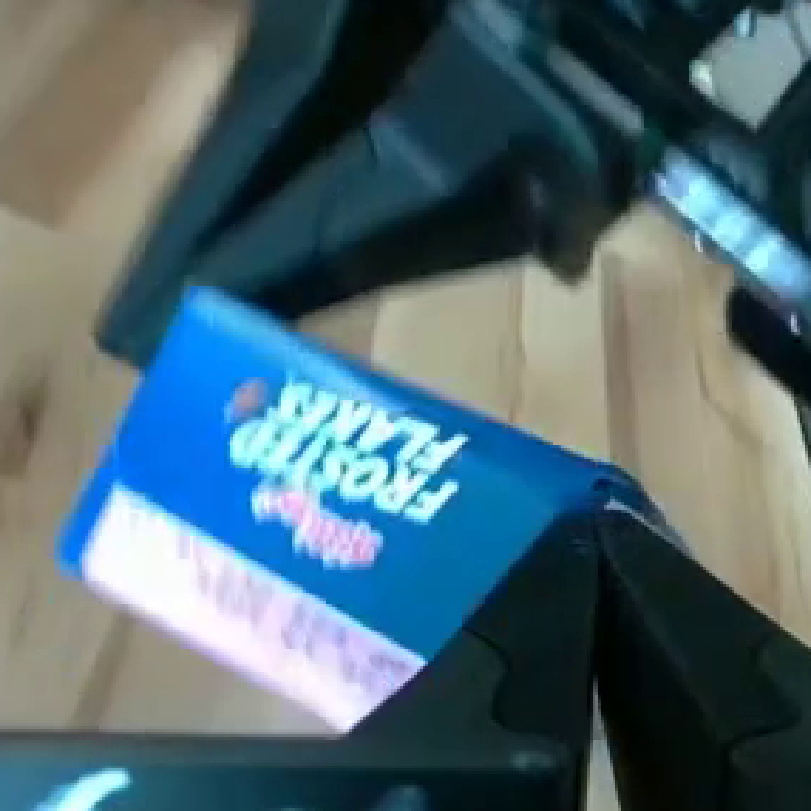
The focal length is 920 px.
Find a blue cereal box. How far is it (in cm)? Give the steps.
Pixel: (310, 514)
Opposite edges: (272, 688), (428, 395)
Size in the image = √((428 − 272)² + (688 − 395)²) = 332 px
Actual size ≈ 4.4 cm
Depth = focal length × actual size / size in the image = 920 × 4.4 / 332 = 12.2 cm
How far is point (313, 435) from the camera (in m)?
0.121
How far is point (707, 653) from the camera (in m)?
0.070
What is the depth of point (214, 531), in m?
0.123
